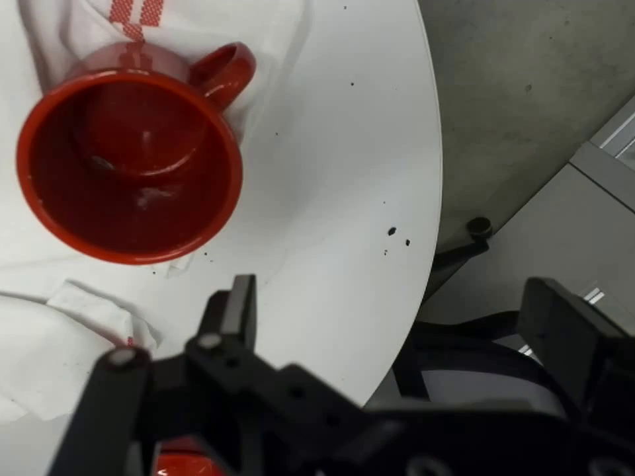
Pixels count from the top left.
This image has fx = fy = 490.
Give me the depth of the mug at (137, 166).
29.2 centimetres
Need depth of the spot at (396, 163) from the camera.
33.2 centimetres
camera to the spot at (484, 172) longer than camera to the spot at (352, 166)? (yes/no)
yes
What's the spatial distance between the spot at (4, 263) and the mug at (137, 166)?
11.7 centimetres
Estimate the distance from the camera to the spot at (4, 263).
31.3 centimetres
Say how far the spot at (484, 172) is from the spot at (352, 166).
106.6 centimetres
Which of the spot at (229, 244) and the spot at (507, 164) is the camera farther from?
the spot at (507, 164)
From where this photo was taken, how far away is the spot at (53, 333)?
35.4 centimetres
